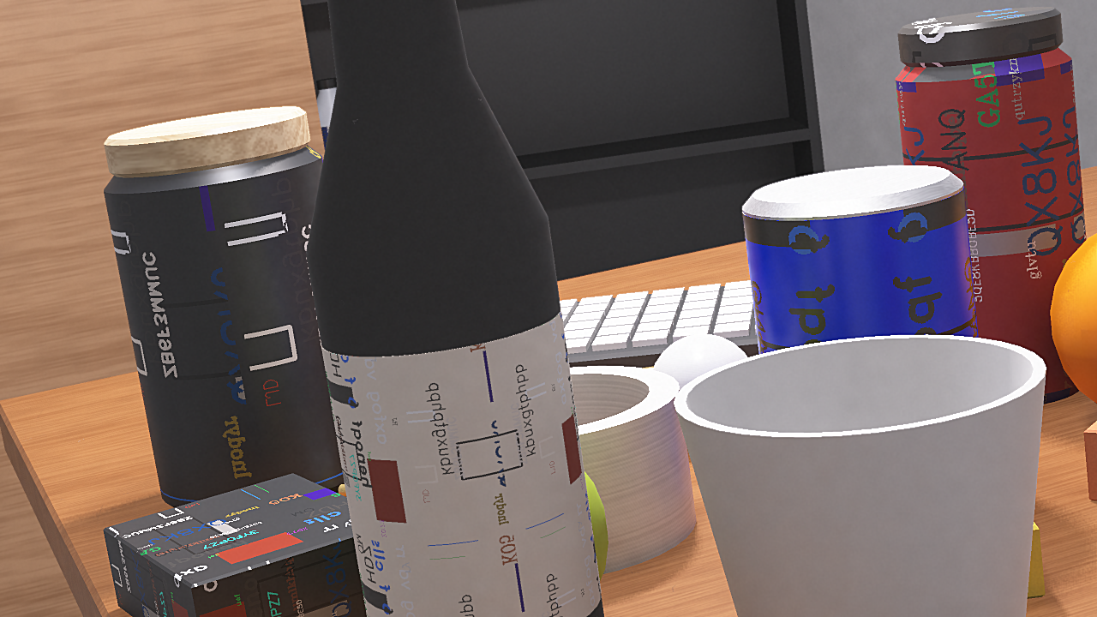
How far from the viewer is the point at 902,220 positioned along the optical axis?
0.577 meters

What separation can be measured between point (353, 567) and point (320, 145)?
1.275 m

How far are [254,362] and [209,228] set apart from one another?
0.054 metres

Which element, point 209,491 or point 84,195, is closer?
point 209,491

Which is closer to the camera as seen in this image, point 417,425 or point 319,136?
point 417,425

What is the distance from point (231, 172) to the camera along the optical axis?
0.682 metres

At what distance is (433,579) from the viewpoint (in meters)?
0.433

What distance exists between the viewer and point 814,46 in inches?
182.40

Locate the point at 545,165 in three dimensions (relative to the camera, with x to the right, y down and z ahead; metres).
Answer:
(-0.004, -0.202, 2.569)

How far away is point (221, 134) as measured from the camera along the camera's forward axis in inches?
26.73

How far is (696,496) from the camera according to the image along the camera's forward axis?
659 millimetres

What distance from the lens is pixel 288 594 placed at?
565mm

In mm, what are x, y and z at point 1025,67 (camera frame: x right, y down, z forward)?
(179, -91, 681)

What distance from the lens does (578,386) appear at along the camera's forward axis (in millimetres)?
664

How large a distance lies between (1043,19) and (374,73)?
350 millimetres

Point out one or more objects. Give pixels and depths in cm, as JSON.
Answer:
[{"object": "box", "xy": [241, 555], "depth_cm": 57.0}]

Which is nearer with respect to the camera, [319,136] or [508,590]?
[508,590]

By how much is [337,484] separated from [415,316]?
1.012 feet
